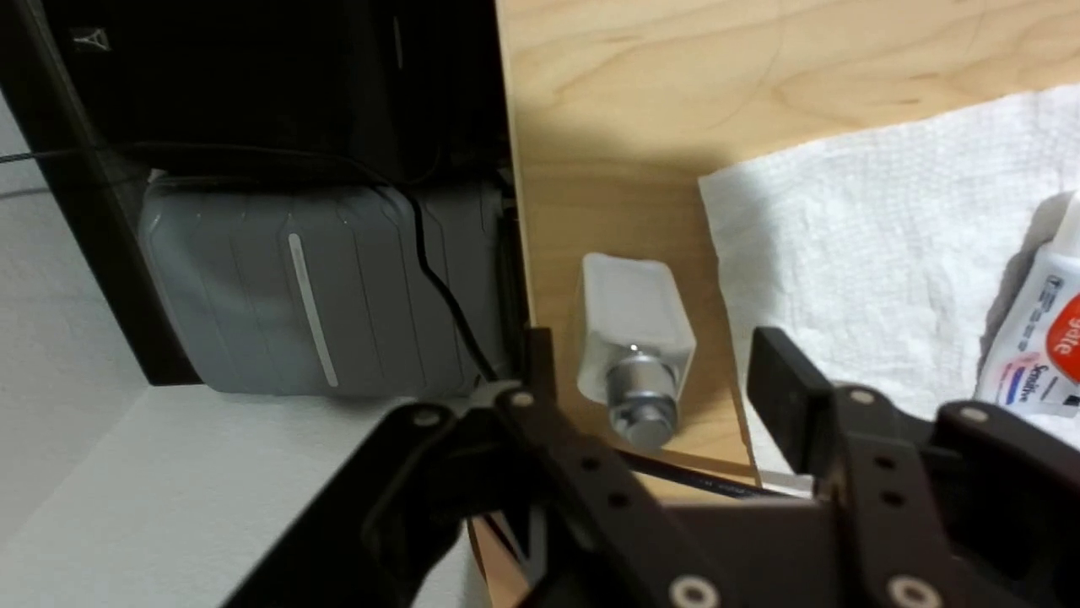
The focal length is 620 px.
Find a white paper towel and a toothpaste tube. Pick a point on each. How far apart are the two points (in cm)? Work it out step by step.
White paper towel: pixel (861, 228), depth ~ 21.0 cm
Toothpaste tube: pixel (1042, 337), depth ~ 21.7 cm
Gap in the image plane ~ 7.7 cm
Depth gap = 21.7 - 21.0 = 0.7 cm
Total distance = sqrt(gap in the image plane**2 + depth gap**2) = sqrt(7.7**2 + 0.7**2) = 7.7 cm
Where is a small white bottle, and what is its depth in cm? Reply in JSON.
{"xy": [637, 305], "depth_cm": 18.9}
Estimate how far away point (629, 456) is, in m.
0.241
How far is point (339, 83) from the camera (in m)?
0.696
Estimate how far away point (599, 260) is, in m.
0.213
